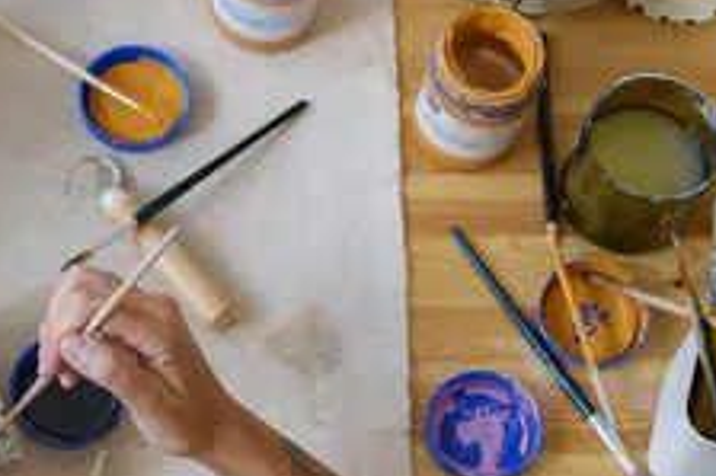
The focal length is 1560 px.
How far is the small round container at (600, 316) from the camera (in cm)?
100.3
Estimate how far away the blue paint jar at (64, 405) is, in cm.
96.0
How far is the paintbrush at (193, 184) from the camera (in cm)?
100.4
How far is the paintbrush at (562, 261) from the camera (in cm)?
101.4
